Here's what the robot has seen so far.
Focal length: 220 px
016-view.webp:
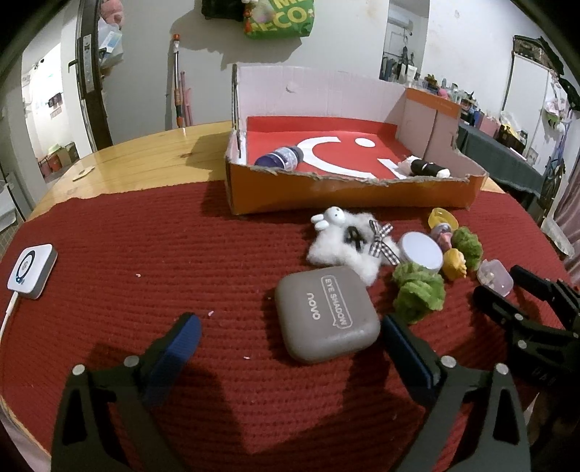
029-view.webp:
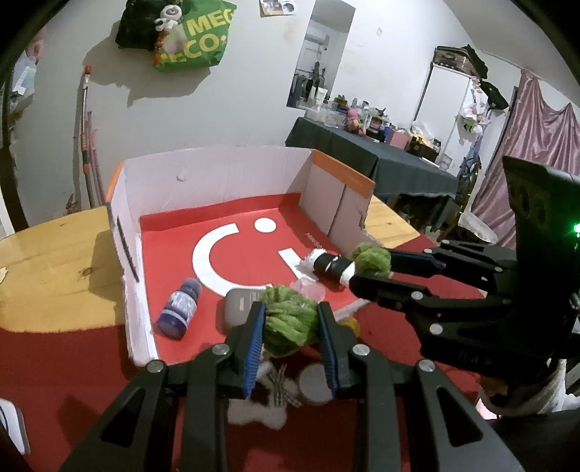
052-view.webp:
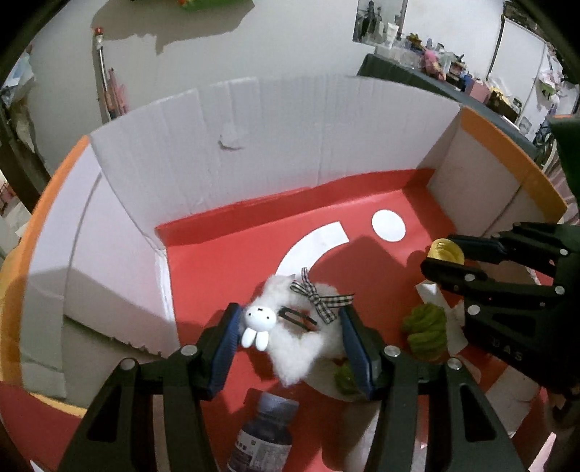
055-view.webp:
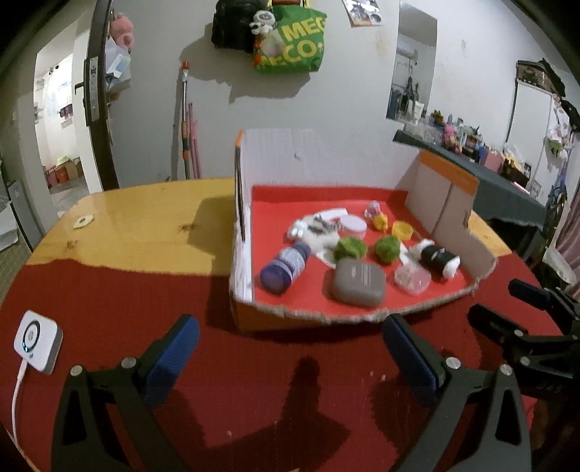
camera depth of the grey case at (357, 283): 18.1 cm.
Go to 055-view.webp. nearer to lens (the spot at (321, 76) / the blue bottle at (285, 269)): The blue bottle at (285, 269).
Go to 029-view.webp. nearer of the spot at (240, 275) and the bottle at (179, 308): The bottle at (179, 308).
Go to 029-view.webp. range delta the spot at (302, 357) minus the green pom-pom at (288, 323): 8.5 cm.
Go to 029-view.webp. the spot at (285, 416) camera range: 14.7 cm.
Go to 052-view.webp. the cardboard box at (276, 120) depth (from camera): 11.4 cm.
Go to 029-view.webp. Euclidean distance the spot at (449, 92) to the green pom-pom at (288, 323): 231.1 cm.
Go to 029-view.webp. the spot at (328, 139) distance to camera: 105.8 cm.
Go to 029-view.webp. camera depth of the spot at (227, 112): 101.7 cm.
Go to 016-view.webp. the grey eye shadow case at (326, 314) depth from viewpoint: 10.4 cm.
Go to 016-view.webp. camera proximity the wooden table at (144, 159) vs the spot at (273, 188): The spot at (273, 188).
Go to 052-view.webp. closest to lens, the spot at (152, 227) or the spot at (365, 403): The spot at (365, 403).
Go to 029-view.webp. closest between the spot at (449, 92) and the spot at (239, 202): The spot at (239, 202).
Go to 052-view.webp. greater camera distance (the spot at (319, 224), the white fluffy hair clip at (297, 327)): The spot at (319, 224).
